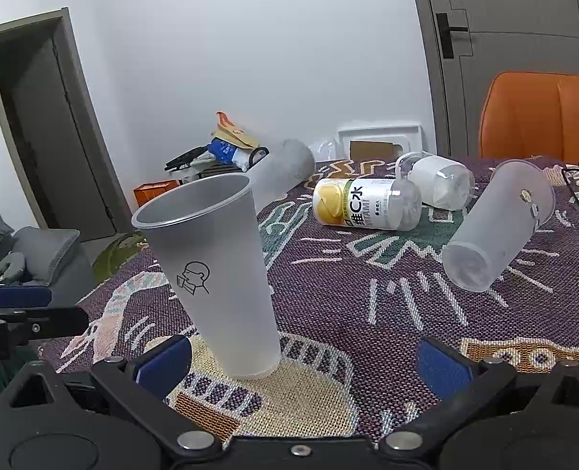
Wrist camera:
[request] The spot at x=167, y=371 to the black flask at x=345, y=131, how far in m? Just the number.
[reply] Not in this picture.
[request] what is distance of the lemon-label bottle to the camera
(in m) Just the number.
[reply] 0.404
